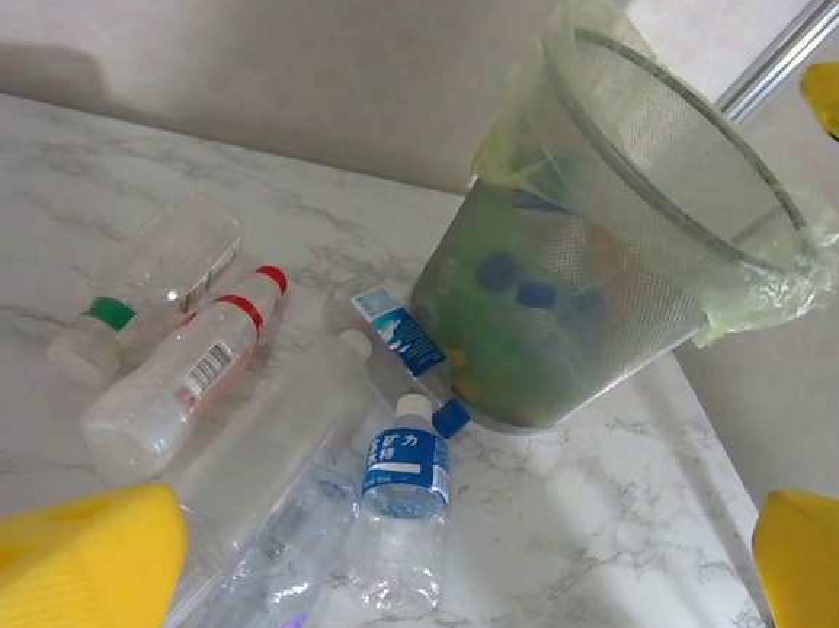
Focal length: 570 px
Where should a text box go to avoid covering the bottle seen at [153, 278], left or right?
right

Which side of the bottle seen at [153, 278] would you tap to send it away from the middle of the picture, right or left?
right

